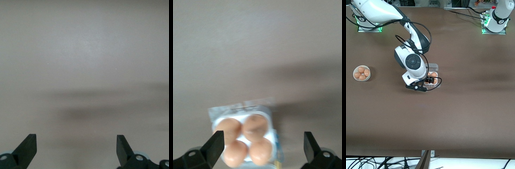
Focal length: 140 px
Q: Say how far the tool tip is from the box at (245, 139). No need to be exact. Don't use digits.
A: Three inches
